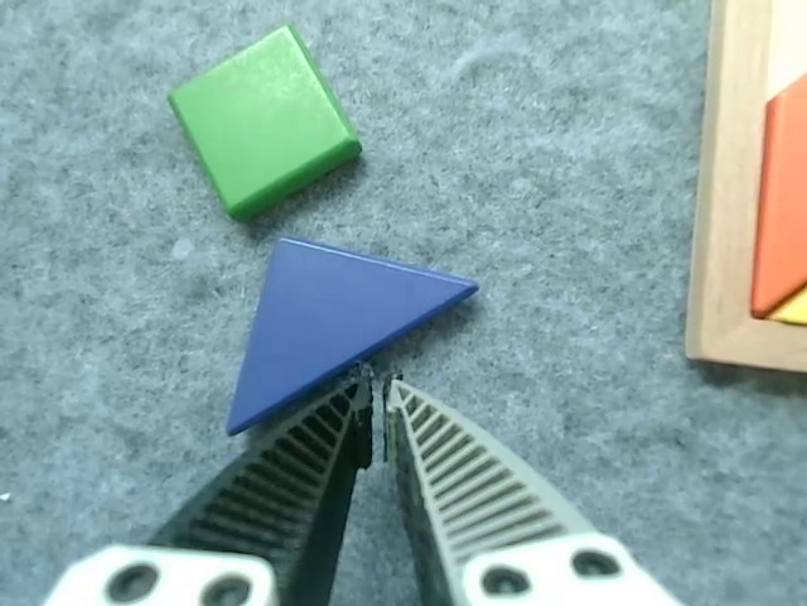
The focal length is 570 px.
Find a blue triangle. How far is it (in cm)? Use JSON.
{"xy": [333, 314], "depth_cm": 12.7}
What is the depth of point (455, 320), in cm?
13.4
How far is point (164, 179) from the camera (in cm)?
14.4
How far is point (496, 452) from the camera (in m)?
0.10
